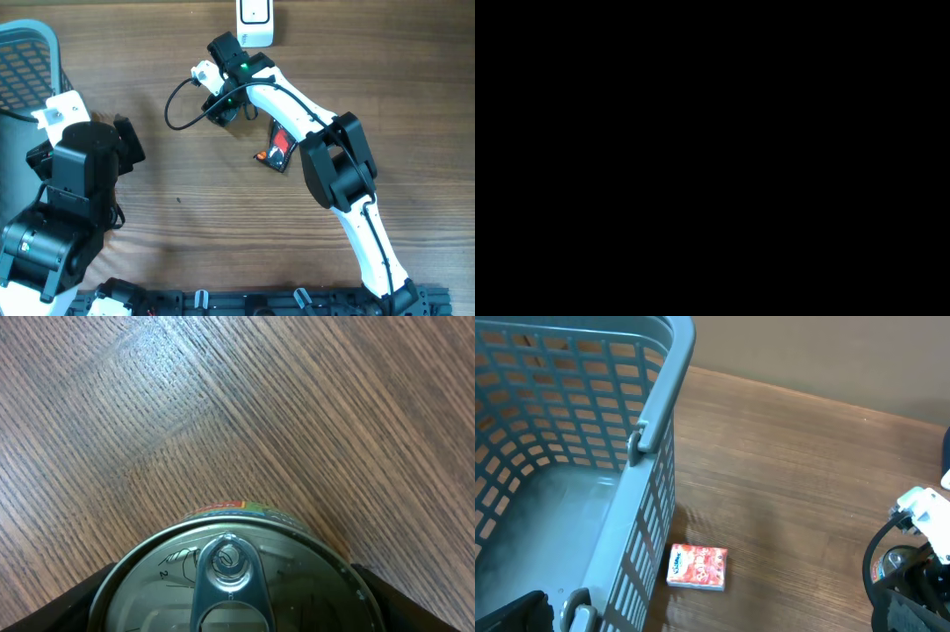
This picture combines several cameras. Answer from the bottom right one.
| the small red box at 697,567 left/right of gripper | Left. |
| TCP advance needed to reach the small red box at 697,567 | 25 centimeters. |
